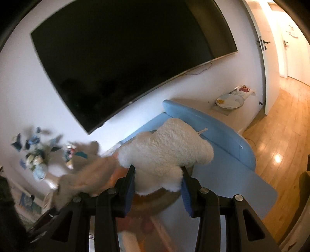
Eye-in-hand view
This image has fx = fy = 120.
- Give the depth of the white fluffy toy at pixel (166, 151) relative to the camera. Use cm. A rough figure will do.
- About 10 cm
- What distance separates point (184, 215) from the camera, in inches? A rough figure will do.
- About 9 in
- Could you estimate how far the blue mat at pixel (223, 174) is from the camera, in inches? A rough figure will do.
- About 10 in
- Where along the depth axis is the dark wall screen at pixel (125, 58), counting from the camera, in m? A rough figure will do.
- About 0.32 m
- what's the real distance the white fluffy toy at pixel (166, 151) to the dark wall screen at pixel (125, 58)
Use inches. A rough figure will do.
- About 15 in
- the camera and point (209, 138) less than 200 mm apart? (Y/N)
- N
